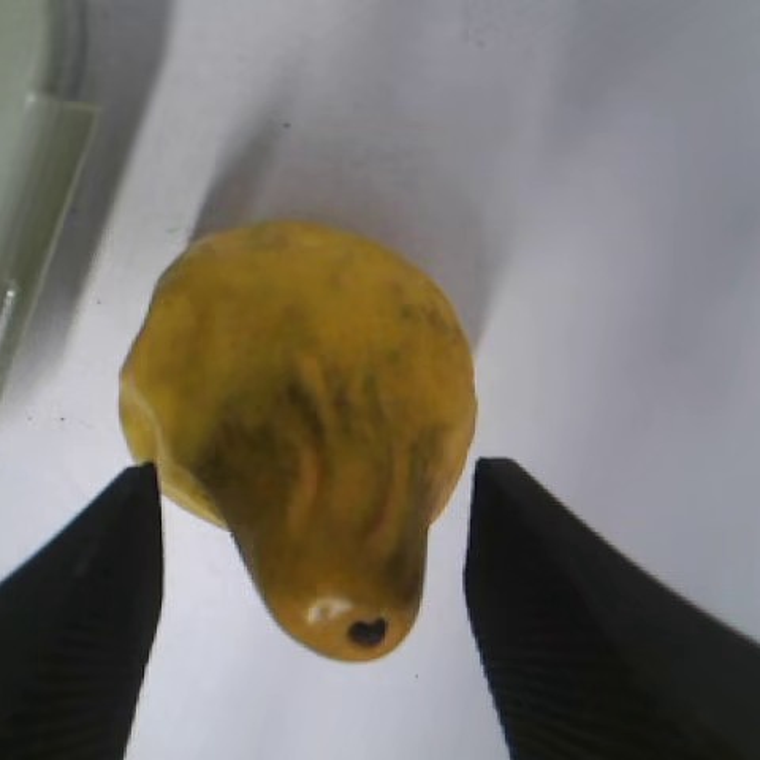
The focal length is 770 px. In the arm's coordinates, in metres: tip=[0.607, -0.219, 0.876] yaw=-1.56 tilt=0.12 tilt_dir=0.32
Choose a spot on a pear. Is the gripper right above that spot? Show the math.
Pear: at (303, 429)
Where the gripper would land: (312, 514)
Error right in the picture ≈ -0.001 m
Error up in the picture ≈ 0.011 m
Picture right, in the arm's axes = (cos(yaw), sin(yaw)) = (cos(-1.56), sin(-1.56)) = (0.011, -1.000)
Picture up, in the arm's axes = (-sin(yaw), cos(yaw)) = (1.000, 0.011)
Move = error right * picture right + error up * picture up = -0.001 * (0.011, -1.000) + 0.011 * (1.000, 0.011) = (0.011, 0.001) m
Goal = tip + move = (0.607, -0.219) + (0.011, 0.001) = (0.618, -0.218) m
Length of the move = sqrt(0.011^2 + 0.001^2) = 0.011 m
Lined up (within 0.02 m)? 0.011 < 0.02, so yes
